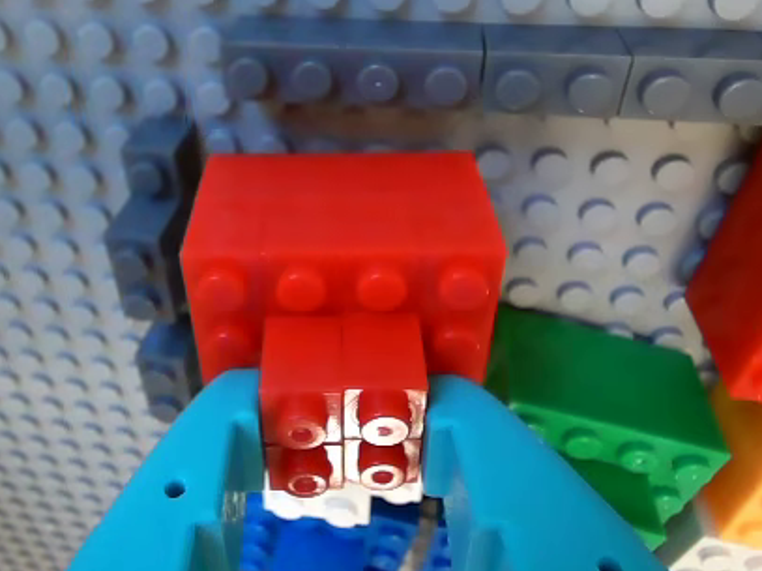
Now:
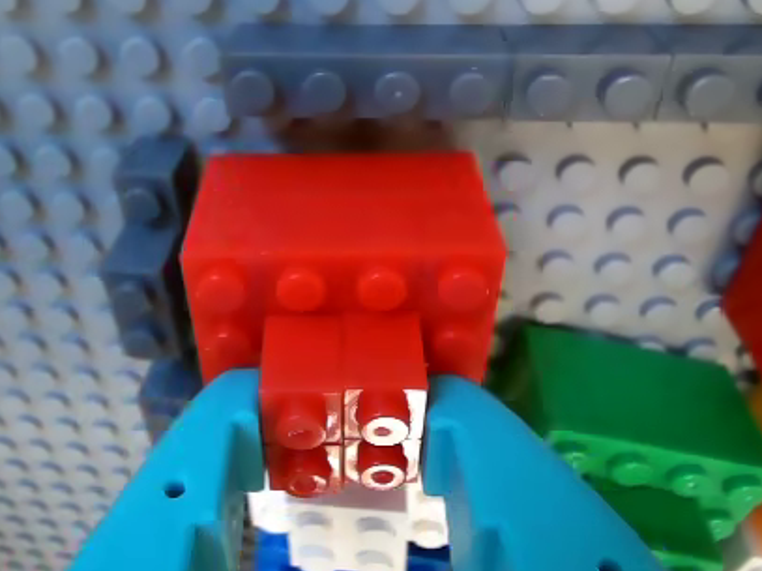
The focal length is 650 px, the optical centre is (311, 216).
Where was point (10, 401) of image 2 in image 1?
[25, 359]
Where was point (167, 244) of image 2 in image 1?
[167, 214]
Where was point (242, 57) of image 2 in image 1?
[242, 46]
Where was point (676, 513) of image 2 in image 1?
[628, 489]
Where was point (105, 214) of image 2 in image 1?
[114, 186]
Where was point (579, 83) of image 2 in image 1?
[546, 79]
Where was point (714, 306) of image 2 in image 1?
[679, 296]
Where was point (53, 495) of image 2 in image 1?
[61, 450]
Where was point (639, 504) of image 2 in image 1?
[598, 476]
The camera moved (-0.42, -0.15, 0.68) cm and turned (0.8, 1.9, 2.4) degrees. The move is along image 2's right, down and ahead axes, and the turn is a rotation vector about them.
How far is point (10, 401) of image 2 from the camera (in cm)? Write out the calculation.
In image 1: (25, 359)
Lens distortion: small
Corrected for the turn = (25, 359) rotated by (-0.8, -1.9, -2.4) degrees = (4, 383)
Disparity in y = 383 - 401 = -18 px
Pixels from centre = 383 - 216 = 167 px
Depth = (focal length * move down - pixels from centre * move ahead) / disparity = (650 * (-0.15) - 167 * 0.68) / (-18) = (-97.5 - 113.56) / (-18) = -211.06 / (-18) = 11.7 cm
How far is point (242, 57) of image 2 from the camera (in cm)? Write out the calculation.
In image 1: (242, 46)
Lens distortion: small
Corrected for the turn = (242, 46) rotated by (-0.8, -1.9, -2.4) degrees = (214, 58)
Disparity in x = 214 - 242 = -28 px
Pixels from centre = 214 - 311 = -97 px
Depth = (focal length * move right - pixels from centre * move ahead) / disparity = (650 * (-0.42) - (-97) * 0.68) / (-28) = (-273 - (-65.96)) / (-28) = -207.04 / (-28) = 7.4 cm
